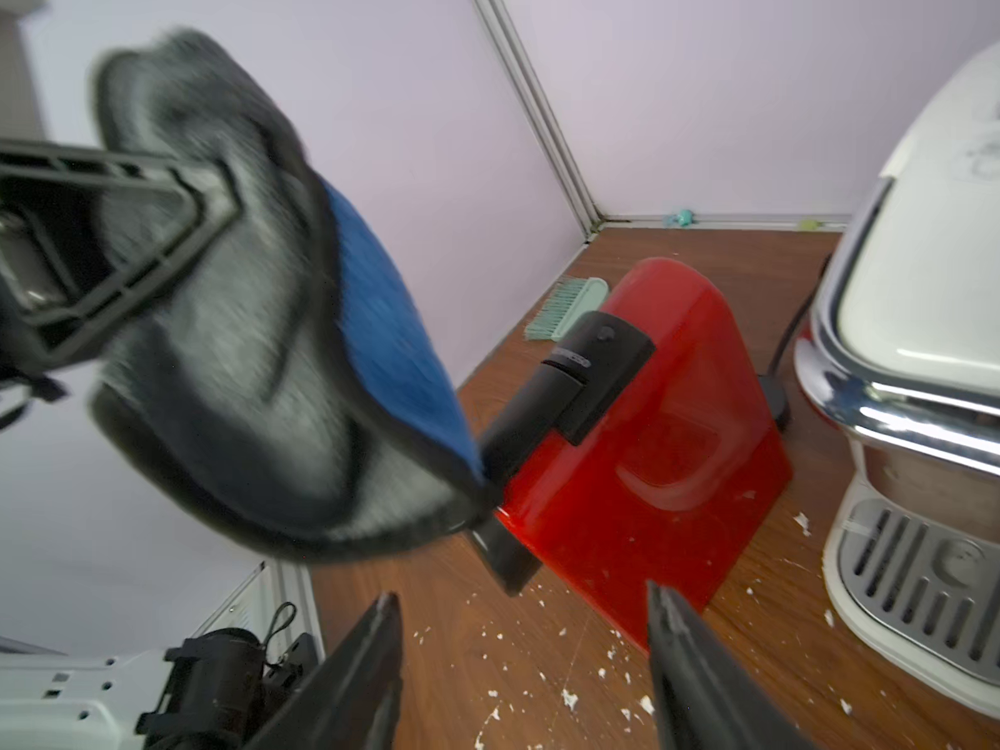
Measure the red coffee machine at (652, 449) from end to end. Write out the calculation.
Physical size ≈ 17.4 cm
Edge pixels: (553, 569), (742, 341)
Size in the image = √((742 - 553)² + (569 - 341)²) = 296 px
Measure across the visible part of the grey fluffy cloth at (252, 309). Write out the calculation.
Physical size ≈ 8.6 cm
Edge pixels: (102, 389), (336, 265)
Size in the image = √((336 - 102)² + (389 - 265)²) = 265 px
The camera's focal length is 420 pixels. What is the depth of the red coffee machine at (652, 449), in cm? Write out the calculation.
Distance from the camera = focal length · physical size / size in the image = 420 · 17.4 / 296 = 24.7 cm
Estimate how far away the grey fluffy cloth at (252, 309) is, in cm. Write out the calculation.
Distance from the camera = focal length · physical size / size in the image = 420 · 8.6 / 265 = 13.6 cm
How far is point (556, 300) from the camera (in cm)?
68.5
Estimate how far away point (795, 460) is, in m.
0.339
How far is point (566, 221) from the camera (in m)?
0.808
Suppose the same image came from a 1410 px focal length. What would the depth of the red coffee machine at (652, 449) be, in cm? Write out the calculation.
Distance from the camera = focal length · physical size / size in the image = 1410 · 17.4 / 296 = 82.9 cm
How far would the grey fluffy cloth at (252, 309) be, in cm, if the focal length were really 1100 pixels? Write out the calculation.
Distance from the camera = focal length · physical size / size in the image = 1100 · 8.6 / 265 = 35.7 cm
